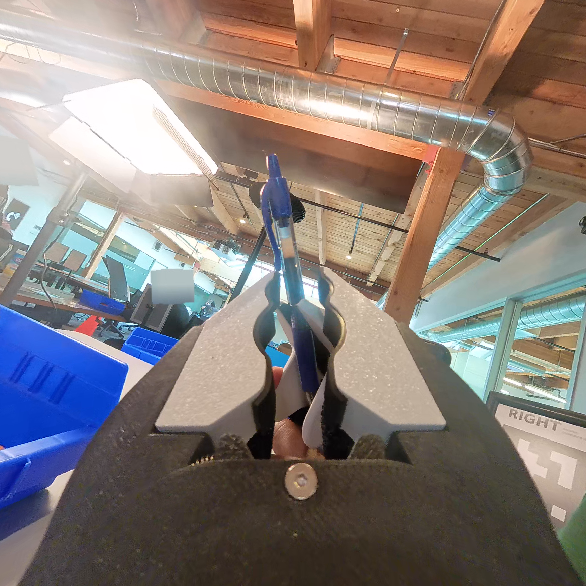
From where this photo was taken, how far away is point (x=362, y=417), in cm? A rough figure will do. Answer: 7 cm
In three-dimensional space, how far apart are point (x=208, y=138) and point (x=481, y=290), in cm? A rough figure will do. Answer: 370 cm
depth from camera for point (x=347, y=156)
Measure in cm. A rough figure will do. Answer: 237 cm
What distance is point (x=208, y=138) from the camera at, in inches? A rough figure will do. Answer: 103 in
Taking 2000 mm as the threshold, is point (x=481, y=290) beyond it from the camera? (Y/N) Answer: Y
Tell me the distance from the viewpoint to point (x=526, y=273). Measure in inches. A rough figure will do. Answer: 105 in
